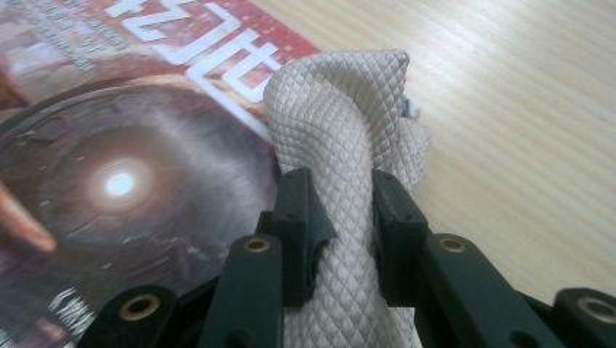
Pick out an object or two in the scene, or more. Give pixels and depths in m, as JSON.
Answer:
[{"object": "bunched cream quilted cloth", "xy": [342, 145], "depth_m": 0.086}, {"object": "cover", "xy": [124, 174], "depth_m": 0.113}]

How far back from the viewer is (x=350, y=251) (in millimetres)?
74

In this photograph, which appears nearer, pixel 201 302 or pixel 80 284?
pixel 201 302

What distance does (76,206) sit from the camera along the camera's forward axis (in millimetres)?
106

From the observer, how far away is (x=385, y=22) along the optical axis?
0.17m

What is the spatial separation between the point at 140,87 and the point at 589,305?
15.2cm

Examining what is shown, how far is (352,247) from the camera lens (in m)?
0.07

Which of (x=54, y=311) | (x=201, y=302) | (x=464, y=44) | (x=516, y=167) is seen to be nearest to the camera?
(x=201, y=302)

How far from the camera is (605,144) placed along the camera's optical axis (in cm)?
15.3

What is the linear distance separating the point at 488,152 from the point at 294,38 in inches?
4.16

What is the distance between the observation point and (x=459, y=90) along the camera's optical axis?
158 mm

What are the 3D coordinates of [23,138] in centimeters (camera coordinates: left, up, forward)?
(10.4, 1.3, 11.5)

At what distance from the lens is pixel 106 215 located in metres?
0.11

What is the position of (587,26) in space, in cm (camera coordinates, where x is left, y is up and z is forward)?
(-17.2, 9.0, 19.3)

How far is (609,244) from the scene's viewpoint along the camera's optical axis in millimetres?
129

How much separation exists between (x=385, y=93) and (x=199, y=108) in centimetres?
7.6

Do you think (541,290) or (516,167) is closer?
(541,290)

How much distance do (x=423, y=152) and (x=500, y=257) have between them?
0.05 m
